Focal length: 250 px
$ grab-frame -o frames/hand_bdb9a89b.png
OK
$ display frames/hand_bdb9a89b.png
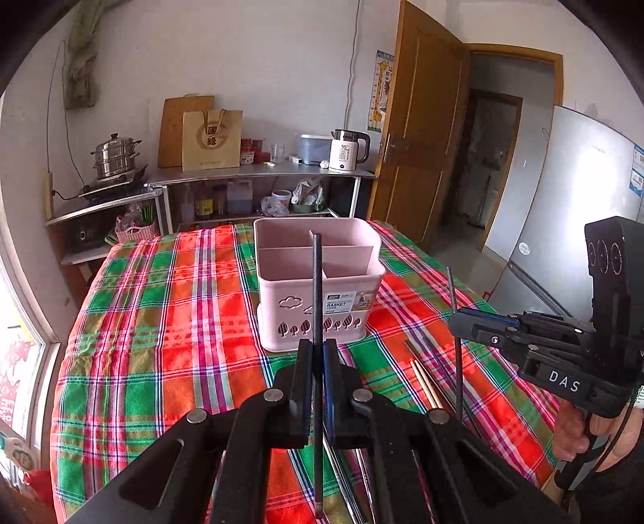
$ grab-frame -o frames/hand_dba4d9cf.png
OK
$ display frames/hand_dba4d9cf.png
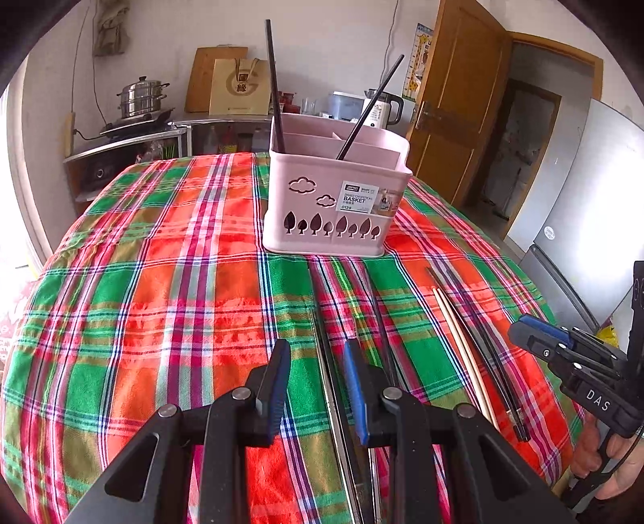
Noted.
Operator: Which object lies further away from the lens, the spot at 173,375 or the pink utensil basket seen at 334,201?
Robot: the pink utensil basket seen at 334,201
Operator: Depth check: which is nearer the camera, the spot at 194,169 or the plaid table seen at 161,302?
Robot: the plaid table seen at 161,302
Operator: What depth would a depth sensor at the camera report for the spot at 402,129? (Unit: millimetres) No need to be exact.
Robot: ~1286 millimetres
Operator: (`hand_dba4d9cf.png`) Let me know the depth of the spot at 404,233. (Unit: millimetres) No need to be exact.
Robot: ~341 millimetres
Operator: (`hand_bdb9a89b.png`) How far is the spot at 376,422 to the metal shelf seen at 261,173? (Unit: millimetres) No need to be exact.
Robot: ~1168 millimetres
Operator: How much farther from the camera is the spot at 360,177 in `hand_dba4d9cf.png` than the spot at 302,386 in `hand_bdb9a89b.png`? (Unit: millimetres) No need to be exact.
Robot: 137 millimetres
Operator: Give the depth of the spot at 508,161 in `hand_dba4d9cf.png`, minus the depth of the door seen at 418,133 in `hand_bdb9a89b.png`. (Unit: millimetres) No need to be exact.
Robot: 1267 millimetres
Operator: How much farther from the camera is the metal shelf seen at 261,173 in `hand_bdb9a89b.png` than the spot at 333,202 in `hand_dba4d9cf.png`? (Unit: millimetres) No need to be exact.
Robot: 817 millimetres
